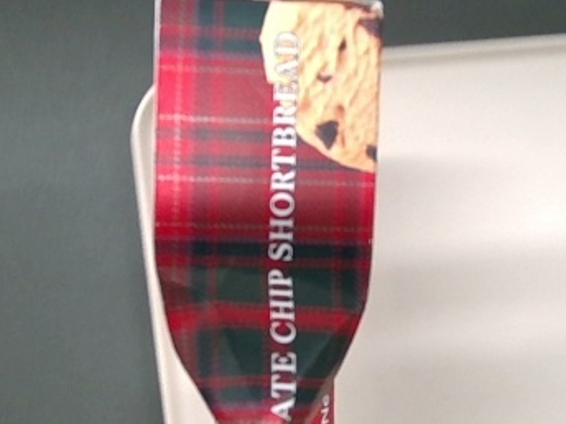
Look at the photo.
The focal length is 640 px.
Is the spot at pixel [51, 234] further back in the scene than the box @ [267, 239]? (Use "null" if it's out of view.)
Yes
